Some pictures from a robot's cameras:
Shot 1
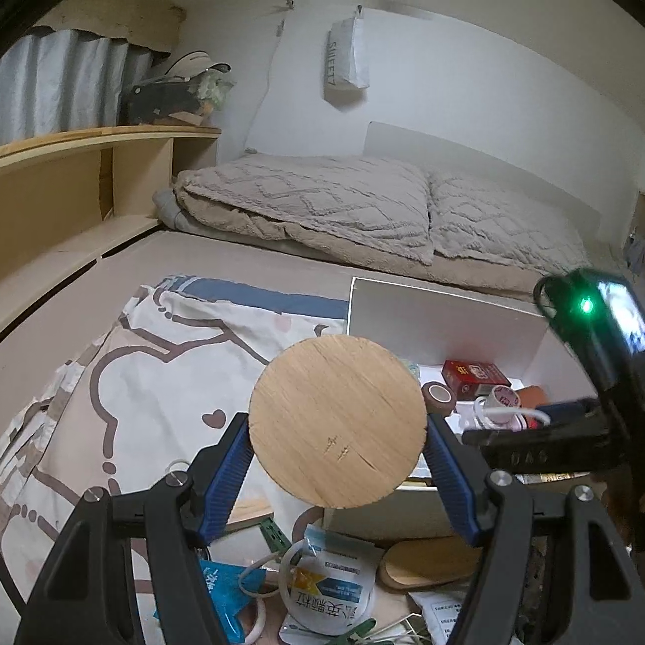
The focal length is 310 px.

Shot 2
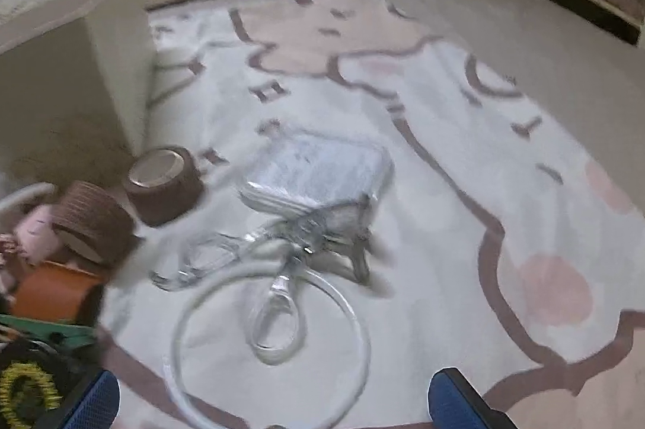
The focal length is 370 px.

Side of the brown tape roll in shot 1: right.
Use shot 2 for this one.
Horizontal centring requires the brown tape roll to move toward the right.
